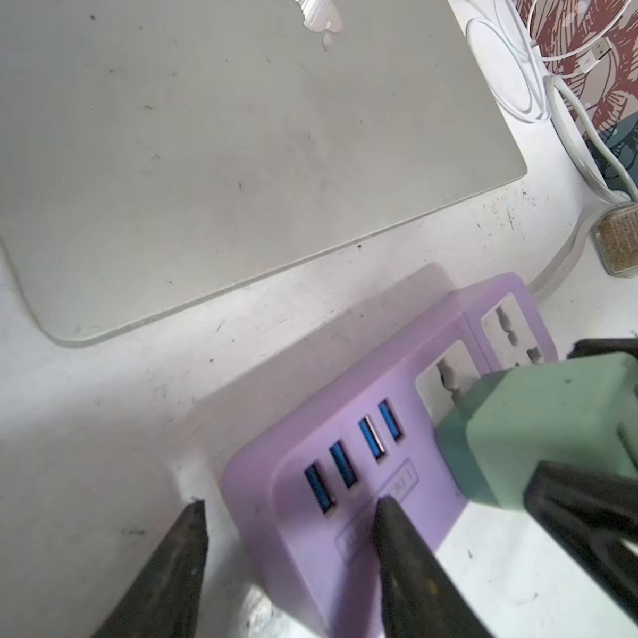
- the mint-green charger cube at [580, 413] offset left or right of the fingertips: right 3 inches
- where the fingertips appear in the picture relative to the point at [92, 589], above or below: above
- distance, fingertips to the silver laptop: 4 inches
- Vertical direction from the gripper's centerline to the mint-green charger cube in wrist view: up
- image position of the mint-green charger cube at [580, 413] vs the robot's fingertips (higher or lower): higher
